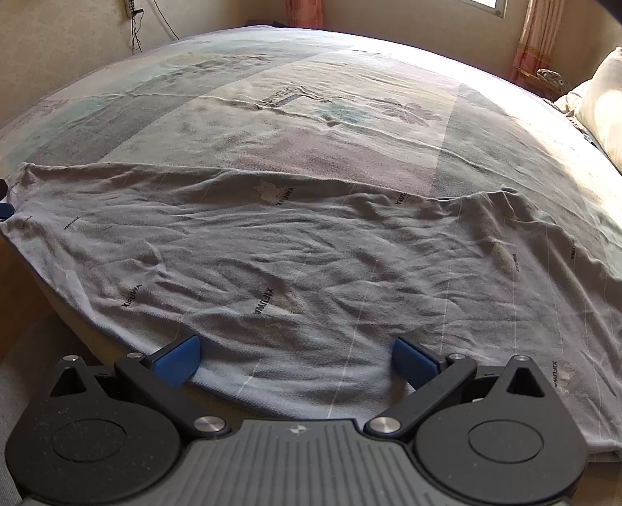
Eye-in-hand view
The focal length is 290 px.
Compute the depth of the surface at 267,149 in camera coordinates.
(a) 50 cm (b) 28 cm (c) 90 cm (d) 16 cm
(b) 28 cm
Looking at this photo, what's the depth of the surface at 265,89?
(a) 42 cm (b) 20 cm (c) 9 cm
(a) 42 cm
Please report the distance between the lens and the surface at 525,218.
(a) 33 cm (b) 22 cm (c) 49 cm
(b) 22 cm
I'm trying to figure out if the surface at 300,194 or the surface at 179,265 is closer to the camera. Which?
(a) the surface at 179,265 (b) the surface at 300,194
(a) the surface at 179,265
